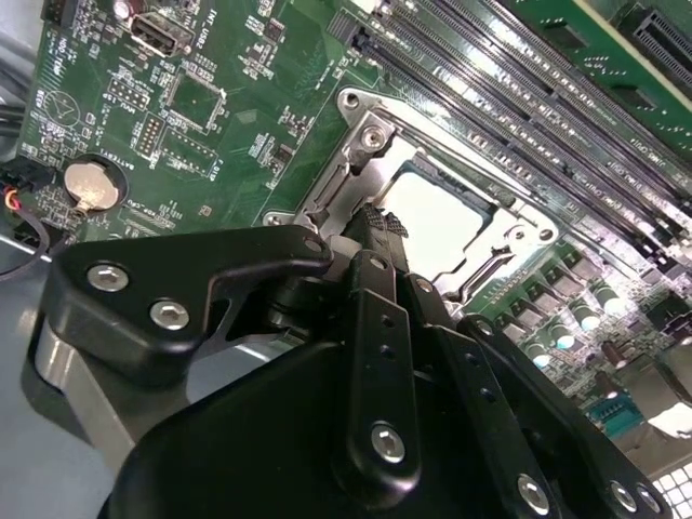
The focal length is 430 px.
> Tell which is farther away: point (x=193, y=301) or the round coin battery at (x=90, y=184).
round coin battery at (x=90, y=184)
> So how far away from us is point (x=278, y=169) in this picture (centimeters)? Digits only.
16.1
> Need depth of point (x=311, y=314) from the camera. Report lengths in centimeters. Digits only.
11.1
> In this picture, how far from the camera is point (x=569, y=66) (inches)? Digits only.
5.3
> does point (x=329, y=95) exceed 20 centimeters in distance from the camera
no
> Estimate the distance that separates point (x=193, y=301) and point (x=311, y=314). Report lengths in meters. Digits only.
0.041
